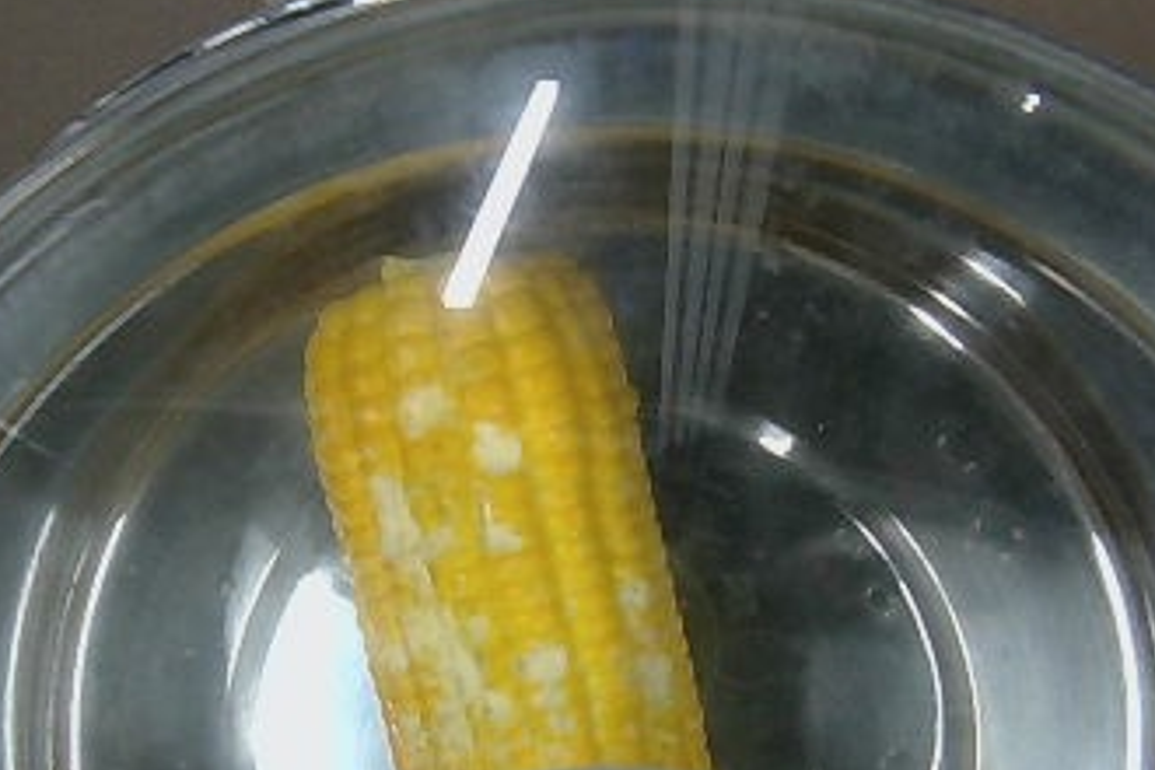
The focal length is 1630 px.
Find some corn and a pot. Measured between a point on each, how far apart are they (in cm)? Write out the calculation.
Corn: pixel (477, 449), depth ≈ 23.5 cm
Pot: pixel (1121, 558), depth ≈ 25.0 cm
Difference in the image plane ≈ 10.0 cm
Depth difference = 25.0 - 23.5 = 1.5 cm
Distance = √(difference in the image plane² + depth difference²) = √(10.0² + 1.5²) = 10.1 cm
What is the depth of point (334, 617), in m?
0.294
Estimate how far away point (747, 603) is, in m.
0.295
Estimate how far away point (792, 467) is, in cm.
28.7
